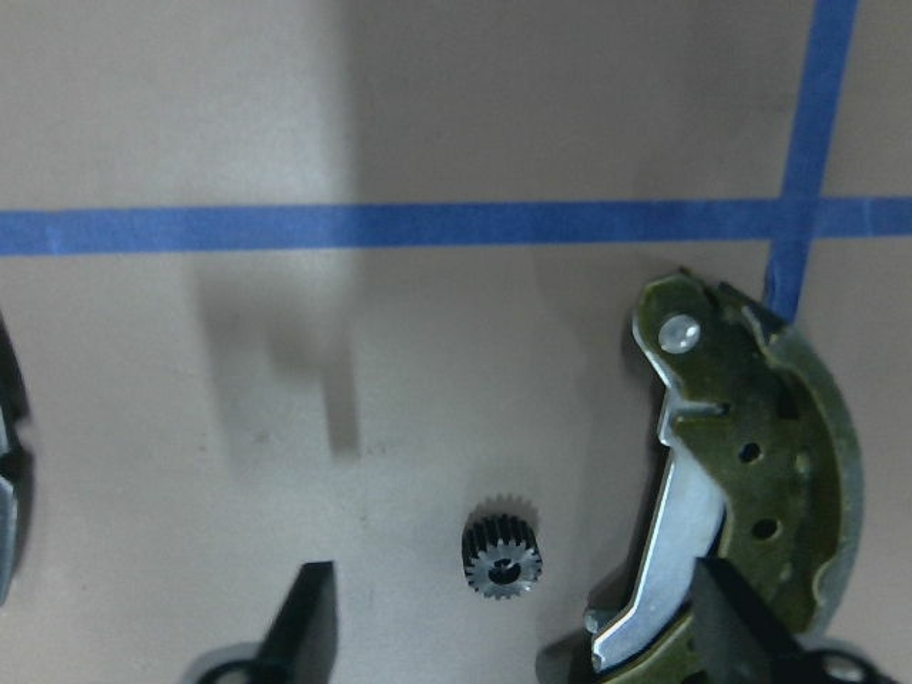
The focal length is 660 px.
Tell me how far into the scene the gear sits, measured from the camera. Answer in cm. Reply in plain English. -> The gear sits 18.4 centimetres from the camera.
